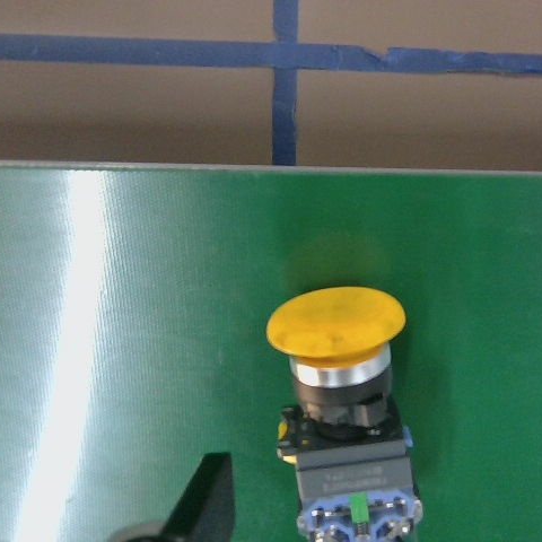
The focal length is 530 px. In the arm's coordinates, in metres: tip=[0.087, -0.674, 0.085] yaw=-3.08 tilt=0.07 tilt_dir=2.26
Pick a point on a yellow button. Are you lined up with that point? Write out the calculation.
Yellow button: pixel (331, 326)
Going straight down, the gripper lands at: (388, 460)
Offset right in the image ≈ -0.016 m
Offset up in the image ≈ 0.042 m
Image right, in the arm's axes = (cos(yaw), sin(yaw)) = (cos(-3.08), sin(-3.08)) = (-0.998, -0.062)
Image up, in the arm's axes = (-sin(yaw), cos(yaw)) = (0.062, -0.998)
Move = offset right × image right + offset up × image up = -0.016 × (-0.998, -0.062) + 0.042 × (0.062, -0.998) = (0.019, -0.041) m
Target = tip + move = (0.087, -0.674) + (0.019, -0.041) = (0.106, -0.715) m
Length of the move = √(0.019² + (-0.041)²) = 0.045 m
Lined up (within 0.02 m)? 0.045 ≥ 0.02, so no
